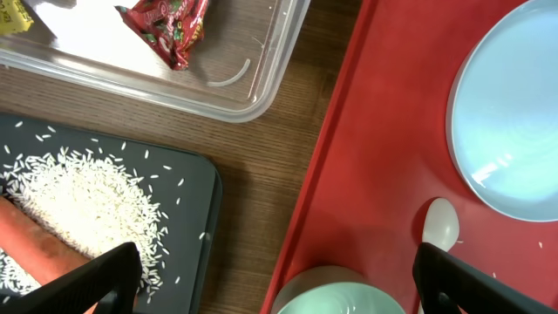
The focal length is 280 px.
the spot at x=511, y=208 vs the spot at x=112, y=284 farther - the spot at x=511, y=208
the spot at x=50, y=223 depth estimate - 8.8 in
camera range to the spot at x=514, y=133 - 9.7 in
the spot at x=153, y=219 z distance from camera - 9.1 in
the spot at x=64, y=44 distance to camera - 8.2 in
the spot at x=143, y=174 distance to camera - 8.9 in
